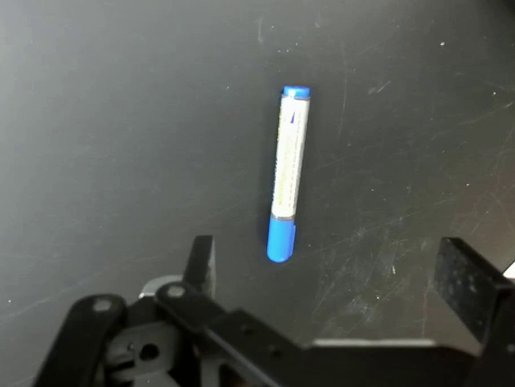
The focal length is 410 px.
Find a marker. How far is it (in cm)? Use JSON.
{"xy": [294, 99], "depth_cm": 27.8}
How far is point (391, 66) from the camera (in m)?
0.291
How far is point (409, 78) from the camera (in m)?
0.297
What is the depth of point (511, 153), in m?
0.342
